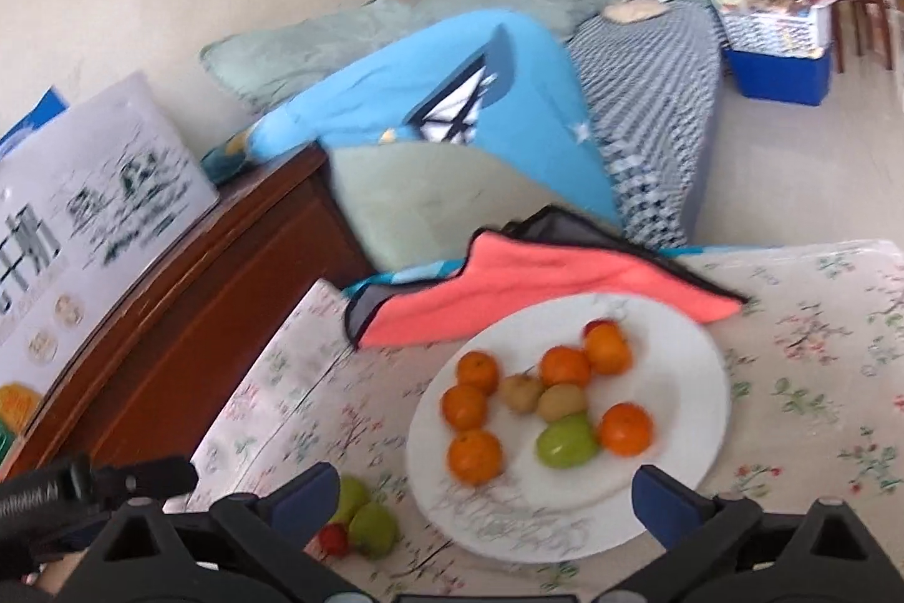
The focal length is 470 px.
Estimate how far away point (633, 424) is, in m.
0.23
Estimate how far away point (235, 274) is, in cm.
42.1
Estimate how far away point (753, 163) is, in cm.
102.7
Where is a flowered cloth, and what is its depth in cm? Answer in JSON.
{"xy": [839, 363], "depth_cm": 23.1}
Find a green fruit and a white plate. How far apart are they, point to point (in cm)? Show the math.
Green fruit: at (565, 445), depth ≈ 24.6 cm
White plate: at (538, 512), depth ≈ 24.3 cm
Difference in the image plane ≈ 4.0 cm
Depth difference = 24.6 - 24.3 = 0.3 cm
Distance = √(difference in the image plane² + depth difference²) = √(4.0² + 0.3²) = 4.0 cm
